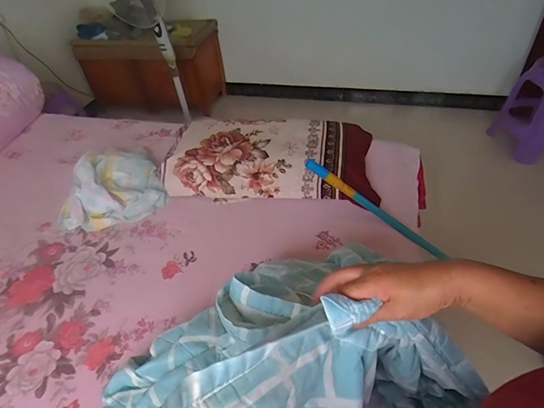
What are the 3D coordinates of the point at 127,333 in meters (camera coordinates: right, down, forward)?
(-0.328, 0.294, 0.811)

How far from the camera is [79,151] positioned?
135.8cm

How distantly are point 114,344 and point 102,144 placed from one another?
2.809ft

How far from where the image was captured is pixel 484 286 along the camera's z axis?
343mm

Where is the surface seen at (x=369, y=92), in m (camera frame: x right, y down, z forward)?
(0.638, -0.727, 2.335)

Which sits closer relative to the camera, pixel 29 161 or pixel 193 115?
pixel 29 161

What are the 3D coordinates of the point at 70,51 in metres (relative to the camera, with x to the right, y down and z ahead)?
(-1.256, -0.952, 2.229)

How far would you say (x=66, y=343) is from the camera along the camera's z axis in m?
0.808

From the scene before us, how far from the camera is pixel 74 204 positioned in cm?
107.1

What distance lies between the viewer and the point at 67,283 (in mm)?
919

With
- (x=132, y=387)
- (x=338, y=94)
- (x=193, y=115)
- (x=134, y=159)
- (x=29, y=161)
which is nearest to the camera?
(x=132, y=387)

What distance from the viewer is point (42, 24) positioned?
2.084 m

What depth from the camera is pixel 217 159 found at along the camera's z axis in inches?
43.50

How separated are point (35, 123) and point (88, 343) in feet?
3.501

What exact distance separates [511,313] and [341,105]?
237.8 cm

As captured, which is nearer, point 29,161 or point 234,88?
point 29,161

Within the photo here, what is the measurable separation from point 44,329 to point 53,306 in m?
0.057

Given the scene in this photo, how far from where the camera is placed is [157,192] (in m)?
1.077

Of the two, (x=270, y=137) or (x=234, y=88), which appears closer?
(x=270, y=137)

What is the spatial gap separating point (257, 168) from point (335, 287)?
0.707m

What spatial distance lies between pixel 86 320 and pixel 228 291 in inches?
19.90

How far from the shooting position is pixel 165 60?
1.868 meters

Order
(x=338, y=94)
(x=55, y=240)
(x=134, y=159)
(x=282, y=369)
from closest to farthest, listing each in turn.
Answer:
(x=282, y=369), (x=55, y=240), (x=134, y=159), (x=338, y=94)
